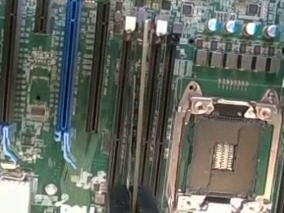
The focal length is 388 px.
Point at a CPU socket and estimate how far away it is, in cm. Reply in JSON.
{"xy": [223, 155], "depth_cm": 27.6}
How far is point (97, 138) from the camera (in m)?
0.275
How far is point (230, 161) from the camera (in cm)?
27.7
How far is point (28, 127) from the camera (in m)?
0.274
